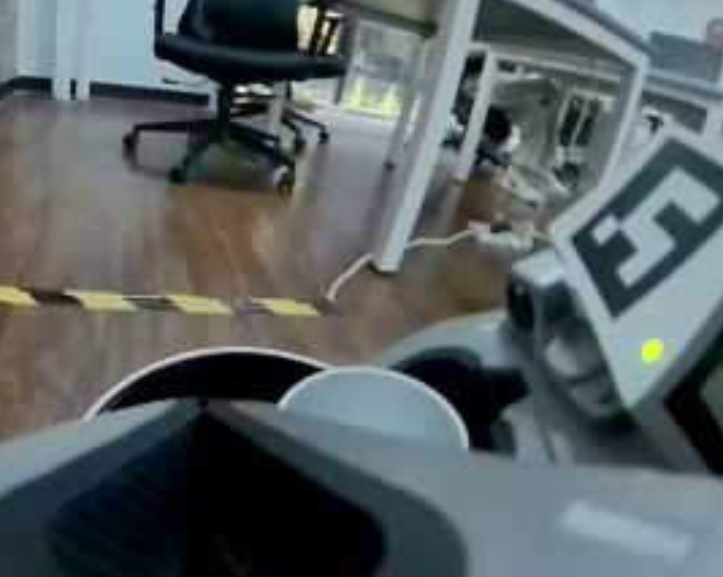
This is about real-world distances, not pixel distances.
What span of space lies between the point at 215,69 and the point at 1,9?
1379 millimetres

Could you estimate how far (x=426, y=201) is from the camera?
5.420 feet

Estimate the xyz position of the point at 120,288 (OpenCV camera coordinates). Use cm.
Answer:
(-40.1, 1.4, 61.7)

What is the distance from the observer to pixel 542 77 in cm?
208.1

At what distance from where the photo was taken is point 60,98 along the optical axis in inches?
60.83

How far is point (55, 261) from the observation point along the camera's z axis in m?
0.597

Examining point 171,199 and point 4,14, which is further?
point 4,14

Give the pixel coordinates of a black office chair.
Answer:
[231, 58]

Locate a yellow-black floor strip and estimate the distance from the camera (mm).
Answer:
(115, 302), 585 mm

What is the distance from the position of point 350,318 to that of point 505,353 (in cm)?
64.2

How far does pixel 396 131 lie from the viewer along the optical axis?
2.056 m

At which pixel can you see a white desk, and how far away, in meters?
(464, 4), 0.713 meters

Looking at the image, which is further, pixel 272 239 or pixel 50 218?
pixel 272 239

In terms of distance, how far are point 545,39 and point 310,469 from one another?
141.0 cm

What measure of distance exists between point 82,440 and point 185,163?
117.0 cm

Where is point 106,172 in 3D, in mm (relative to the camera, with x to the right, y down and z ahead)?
(-726, -331, 993)

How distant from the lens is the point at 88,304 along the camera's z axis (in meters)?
0.552

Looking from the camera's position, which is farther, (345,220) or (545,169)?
(545,169)

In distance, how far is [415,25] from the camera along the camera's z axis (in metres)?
1.653

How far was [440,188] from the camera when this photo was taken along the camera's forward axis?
1.921m

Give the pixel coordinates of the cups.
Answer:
(377, 402)
